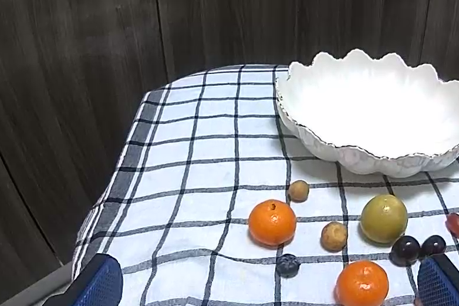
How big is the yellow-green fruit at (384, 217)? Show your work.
True size ≈ 4.8 cm
Edge pixels: (370, 240), (398, 198)
Apparent size = √((398 − 370)² + (240 − 198)²) = 50 px
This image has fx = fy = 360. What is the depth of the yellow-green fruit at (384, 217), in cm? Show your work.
Distance from the camera = focal length × true size ÷ apparent size = 360 × 4.8 ÷ 50 = 34.6 cm
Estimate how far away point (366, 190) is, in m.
0.411
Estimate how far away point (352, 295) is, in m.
0.270
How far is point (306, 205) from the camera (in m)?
0.393
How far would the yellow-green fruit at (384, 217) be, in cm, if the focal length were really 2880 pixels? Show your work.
Distance from the camera = focal length × true size ÷ apparent size = 2880 × 4.8 ÷ 50 = 276.5 cm
